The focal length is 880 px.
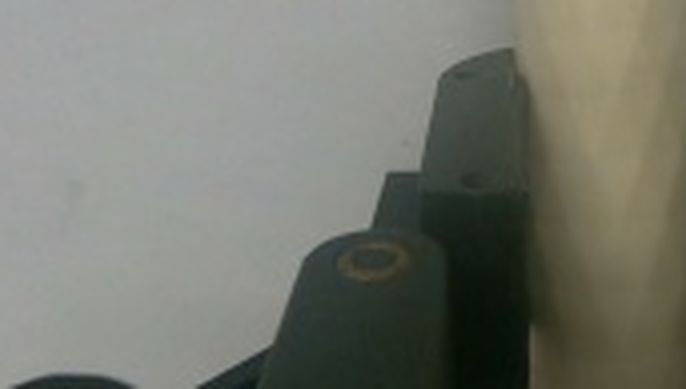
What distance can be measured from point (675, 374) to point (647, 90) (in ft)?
0.095

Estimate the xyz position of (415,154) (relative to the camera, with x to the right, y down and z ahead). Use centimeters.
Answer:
(1.1, -0.6, 12.5)

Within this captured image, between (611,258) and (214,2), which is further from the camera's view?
(214,2)

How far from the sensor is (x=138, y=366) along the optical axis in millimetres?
135

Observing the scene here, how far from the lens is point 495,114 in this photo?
8.6cm

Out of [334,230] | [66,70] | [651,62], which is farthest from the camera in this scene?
[66,70]

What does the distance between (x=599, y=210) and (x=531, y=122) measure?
0.038 feet

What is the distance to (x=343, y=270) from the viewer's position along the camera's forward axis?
7.3cm

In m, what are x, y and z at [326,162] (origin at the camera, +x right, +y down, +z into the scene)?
(-0.002, -0.005, 0.130)

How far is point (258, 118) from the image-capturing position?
13.6 centimetres

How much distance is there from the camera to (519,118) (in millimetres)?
85

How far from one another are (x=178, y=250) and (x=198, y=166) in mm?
13

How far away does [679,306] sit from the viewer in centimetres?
8.4

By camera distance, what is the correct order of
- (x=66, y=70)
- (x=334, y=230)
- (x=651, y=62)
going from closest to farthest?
(x=651, y=62) → (x=334, y=230) → (x=66, y=70)

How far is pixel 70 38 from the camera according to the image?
0.150m

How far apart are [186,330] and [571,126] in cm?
7.0

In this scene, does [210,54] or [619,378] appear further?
[210,54]

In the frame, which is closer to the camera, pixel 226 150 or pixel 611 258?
pixel 611 258

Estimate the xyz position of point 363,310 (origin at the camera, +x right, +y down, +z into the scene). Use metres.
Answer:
(0.002, 0.009, 0.067)

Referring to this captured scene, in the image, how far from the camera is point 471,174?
0.077m

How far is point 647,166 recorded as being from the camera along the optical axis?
83mm

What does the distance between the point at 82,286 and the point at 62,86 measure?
32 millimetres

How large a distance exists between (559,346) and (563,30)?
1.26 inches
